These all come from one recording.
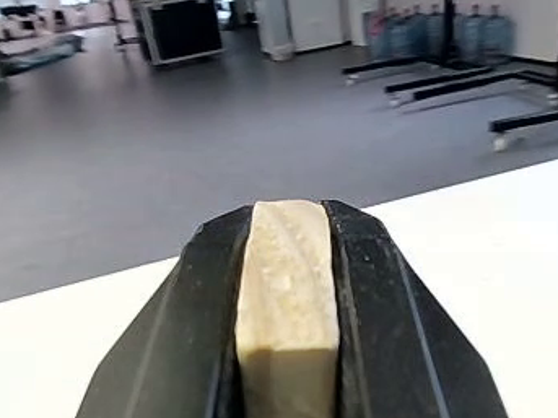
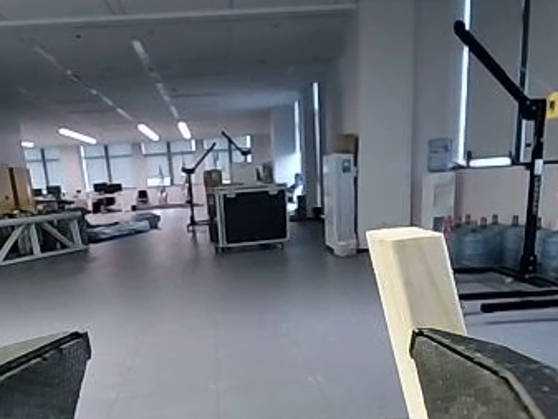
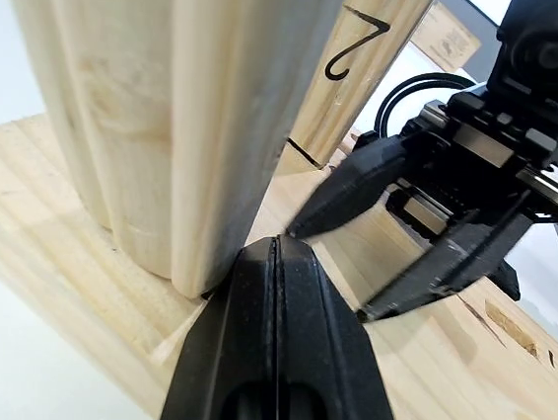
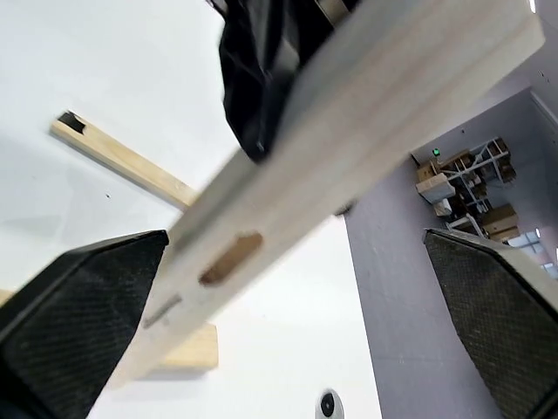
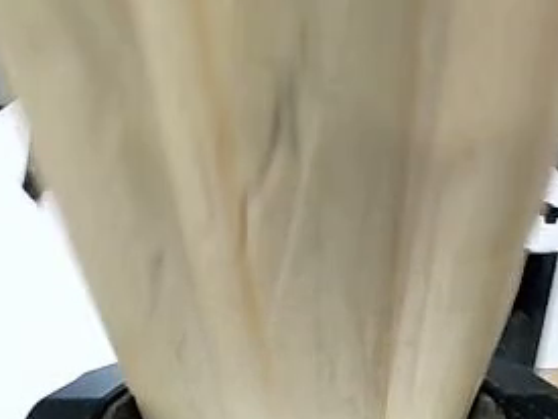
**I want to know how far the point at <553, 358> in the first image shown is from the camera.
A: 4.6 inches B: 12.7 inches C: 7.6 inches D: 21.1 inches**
B: 12.7 inches

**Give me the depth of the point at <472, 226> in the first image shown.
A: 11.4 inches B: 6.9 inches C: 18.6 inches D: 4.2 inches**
C: 18.6 inches

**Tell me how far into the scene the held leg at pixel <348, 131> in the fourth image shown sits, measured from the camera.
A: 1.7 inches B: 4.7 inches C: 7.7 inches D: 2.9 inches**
D: 2.9 inches

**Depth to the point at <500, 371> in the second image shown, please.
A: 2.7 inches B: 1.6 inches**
A: 2.7 inches

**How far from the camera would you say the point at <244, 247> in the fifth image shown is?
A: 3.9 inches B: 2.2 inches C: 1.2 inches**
B: 2.2 inches

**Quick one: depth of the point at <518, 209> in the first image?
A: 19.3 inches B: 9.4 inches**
A: 19.3 inches

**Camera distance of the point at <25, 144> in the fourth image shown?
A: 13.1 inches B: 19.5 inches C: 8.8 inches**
C: 8.8 inches

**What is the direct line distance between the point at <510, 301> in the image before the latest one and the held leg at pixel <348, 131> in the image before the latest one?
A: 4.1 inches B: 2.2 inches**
B: 2.2 inches

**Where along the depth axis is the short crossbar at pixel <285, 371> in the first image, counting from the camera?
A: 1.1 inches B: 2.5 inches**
B: 2.5 inches

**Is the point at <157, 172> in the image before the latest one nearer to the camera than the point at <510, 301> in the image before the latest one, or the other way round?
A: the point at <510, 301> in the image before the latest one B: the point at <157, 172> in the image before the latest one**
A: the point at <510, 301> in the image before the latest one

